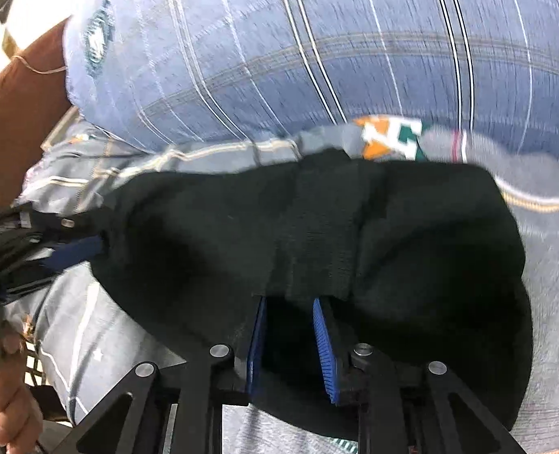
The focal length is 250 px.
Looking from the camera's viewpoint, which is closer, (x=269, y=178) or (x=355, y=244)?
(x=355, y=244)

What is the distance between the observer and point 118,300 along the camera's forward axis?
0.556 feet

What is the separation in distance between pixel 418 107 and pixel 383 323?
0.225m

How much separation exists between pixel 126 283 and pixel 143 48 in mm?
352

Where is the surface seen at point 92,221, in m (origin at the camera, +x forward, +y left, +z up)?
(0.129, 0.121, 0.005)

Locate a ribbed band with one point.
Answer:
(316, 238)

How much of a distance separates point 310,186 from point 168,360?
16.8cm

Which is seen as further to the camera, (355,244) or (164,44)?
(164,44)

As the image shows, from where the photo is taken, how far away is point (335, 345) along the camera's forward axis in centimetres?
7.9

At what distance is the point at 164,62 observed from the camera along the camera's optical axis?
0.915 feet

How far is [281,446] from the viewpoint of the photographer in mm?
104

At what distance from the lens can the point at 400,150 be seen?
216 millimetres

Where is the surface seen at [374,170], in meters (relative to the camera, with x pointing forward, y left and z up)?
(0.129, -0.052, 0.032)

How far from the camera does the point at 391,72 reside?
0.647 feet

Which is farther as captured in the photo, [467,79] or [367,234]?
[467,79]

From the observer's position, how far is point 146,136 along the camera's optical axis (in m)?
0.404

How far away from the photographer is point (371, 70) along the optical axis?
8.02 inches

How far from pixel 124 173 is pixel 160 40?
0.874 ft
